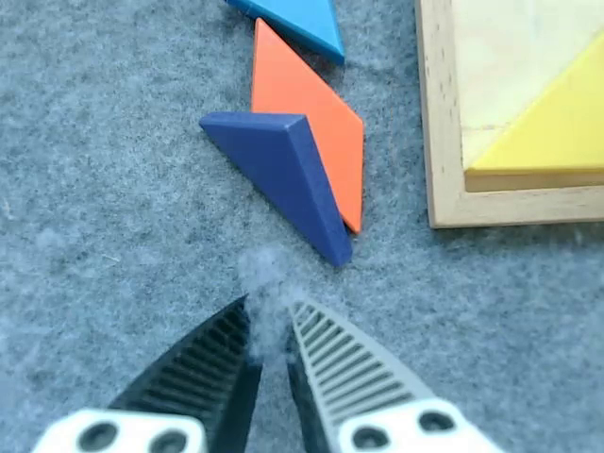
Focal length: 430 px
### quick q: the surface at 547,341 under 6 cm from the cam? Yes or no?
no

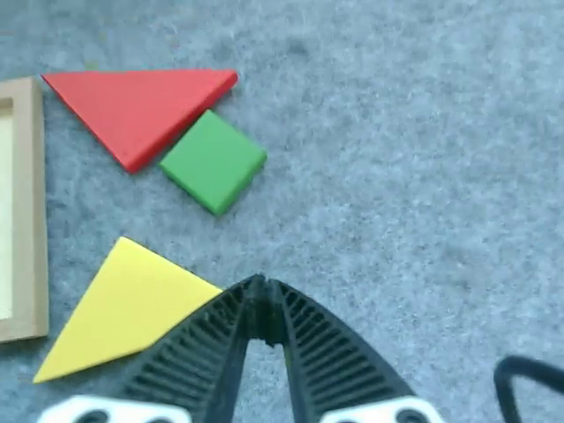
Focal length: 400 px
### quick q: the surface at 364,86 under 30 cm from the cam? Yes or no?
yes

